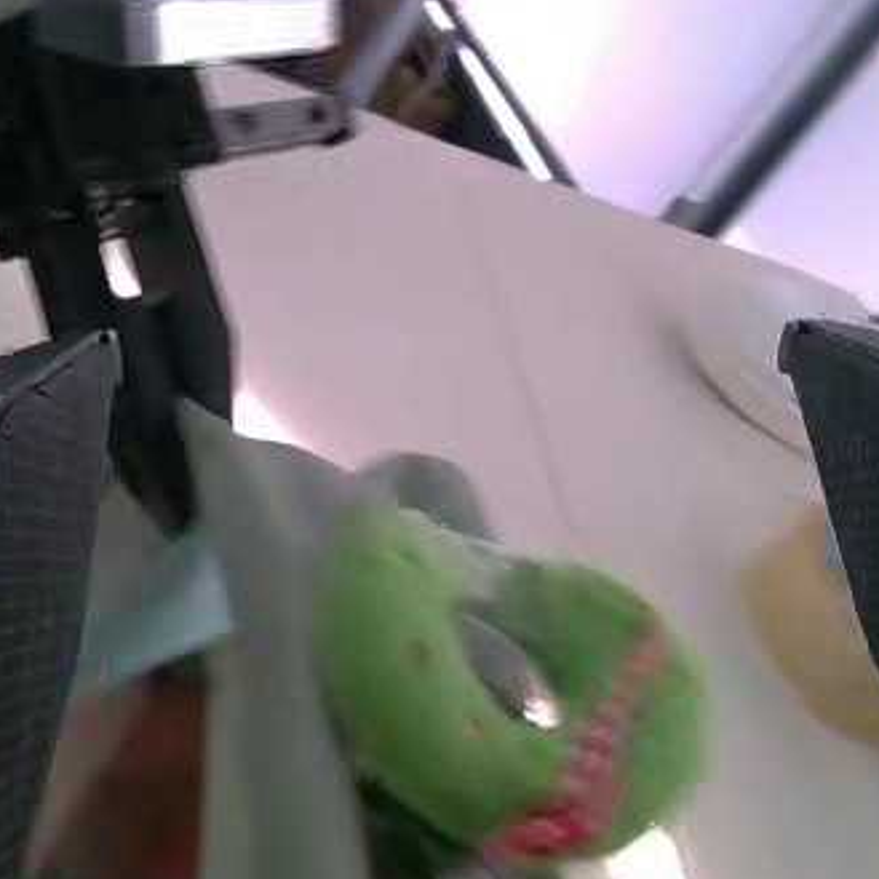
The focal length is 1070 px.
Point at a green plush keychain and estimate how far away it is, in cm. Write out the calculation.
Position in the image: (519, 706)
Edge pixels: (386, 511), (612, 852)
Size in the image = √((612 − 386)² + (852 − 511)²) = 409 px
True size ≈ 5.9 cm
Depth = focal length × true size ÷ size in the image = 1070 × 5.9 ÷ 409 = 15.4 cm
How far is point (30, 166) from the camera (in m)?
0.203
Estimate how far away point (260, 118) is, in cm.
24.0
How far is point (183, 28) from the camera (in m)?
0.159
